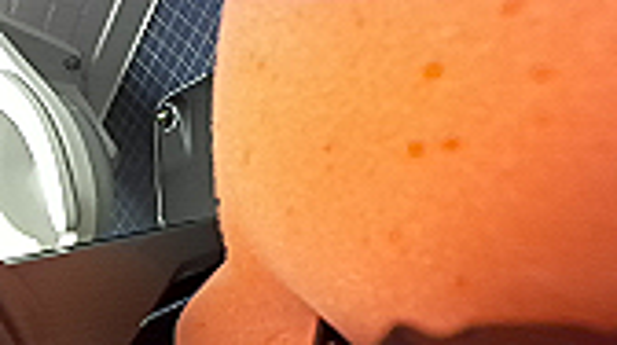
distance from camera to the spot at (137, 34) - 1101 millimeters.
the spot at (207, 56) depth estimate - 981 millimeters.
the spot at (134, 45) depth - 1120 millimeters.
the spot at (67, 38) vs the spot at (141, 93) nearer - The spot at (67, 38).
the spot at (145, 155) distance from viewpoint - 1136 millimeters.
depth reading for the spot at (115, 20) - 1028 millimeters.
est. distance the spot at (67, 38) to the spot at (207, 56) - 428 millimeters.
